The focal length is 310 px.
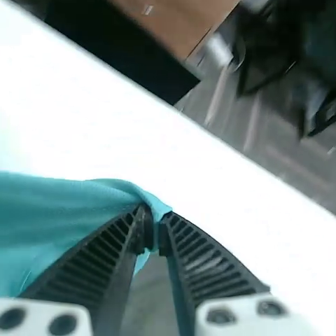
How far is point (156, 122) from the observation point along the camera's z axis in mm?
401

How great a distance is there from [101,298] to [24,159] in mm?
260

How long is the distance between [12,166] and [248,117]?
59.05 inches

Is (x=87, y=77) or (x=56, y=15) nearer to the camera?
(x=87, y=77)

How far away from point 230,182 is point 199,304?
0.347 meters

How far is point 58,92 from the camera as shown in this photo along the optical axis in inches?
13.97

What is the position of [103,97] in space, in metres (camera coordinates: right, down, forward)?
(-0.078, -0.085, 0.380)

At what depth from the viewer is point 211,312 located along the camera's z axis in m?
0.074

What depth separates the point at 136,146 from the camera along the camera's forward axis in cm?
37.3

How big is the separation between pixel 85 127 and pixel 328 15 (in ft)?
5.316

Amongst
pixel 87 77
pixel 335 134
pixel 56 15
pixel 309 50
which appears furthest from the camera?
pixel 335 134

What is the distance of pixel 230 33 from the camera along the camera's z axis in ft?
6.165

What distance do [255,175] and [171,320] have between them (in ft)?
0.763

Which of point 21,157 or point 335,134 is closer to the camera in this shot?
point 21,157

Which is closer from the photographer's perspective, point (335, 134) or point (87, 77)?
point (87, 77)

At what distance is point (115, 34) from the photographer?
3.311 feet

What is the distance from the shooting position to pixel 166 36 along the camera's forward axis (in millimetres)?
1199

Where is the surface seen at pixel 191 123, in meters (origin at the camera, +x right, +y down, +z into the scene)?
(0.032, -0.061, 0.428)

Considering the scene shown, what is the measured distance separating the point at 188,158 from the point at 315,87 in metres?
2.011

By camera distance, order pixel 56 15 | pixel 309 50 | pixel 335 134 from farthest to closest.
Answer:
pixel 335 134 > pixel 309 50 > pixel 56 15

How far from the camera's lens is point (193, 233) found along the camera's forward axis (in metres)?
0.111

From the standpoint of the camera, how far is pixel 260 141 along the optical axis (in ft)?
5.329

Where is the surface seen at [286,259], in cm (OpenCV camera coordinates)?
(15.4, 11.9, 40.9)
